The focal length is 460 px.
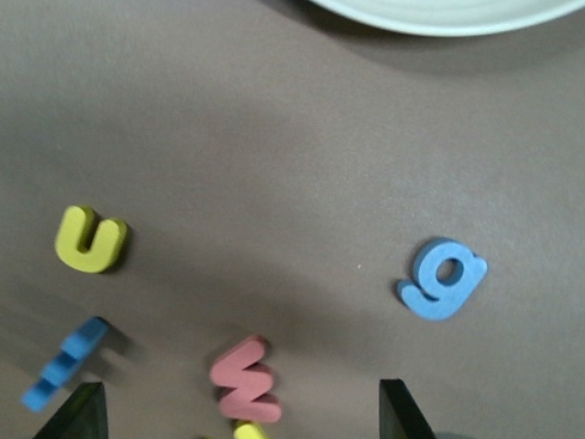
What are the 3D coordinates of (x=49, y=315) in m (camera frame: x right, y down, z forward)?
(-0.104, 0.041, 0.193)

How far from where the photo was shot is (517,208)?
190mm

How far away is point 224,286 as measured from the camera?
7.56 inches

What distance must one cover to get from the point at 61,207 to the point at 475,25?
17.1cm

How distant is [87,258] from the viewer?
0.183 metres

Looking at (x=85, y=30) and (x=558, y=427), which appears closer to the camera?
(x=85, y=30)

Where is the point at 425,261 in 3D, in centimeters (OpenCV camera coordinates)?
(5.2, 1.7, 18.5)

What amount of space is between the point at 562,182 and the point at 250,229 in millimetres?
127

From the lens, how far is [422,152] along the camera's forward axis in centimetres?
18.7

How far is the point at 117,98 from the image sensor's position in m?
0.183

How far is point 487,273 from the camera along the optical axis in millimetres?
193

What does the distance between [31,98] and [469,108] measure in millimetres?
176

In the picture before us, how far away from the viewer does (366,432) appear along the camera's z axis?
0.200m

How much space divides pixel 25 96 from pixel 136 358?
0.118 metres

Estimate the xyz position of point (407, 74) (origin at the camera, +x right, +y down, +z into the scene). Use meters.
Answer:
(0.045, -0.057, 0.184)

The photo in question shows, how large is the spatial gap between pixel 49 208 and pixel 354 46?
0.141 metres

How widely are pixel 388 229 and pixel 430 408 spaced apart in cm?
8.0

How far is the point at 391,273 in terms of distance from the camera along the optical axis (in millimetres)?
192

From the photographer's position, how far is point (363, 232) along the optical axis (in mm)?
190
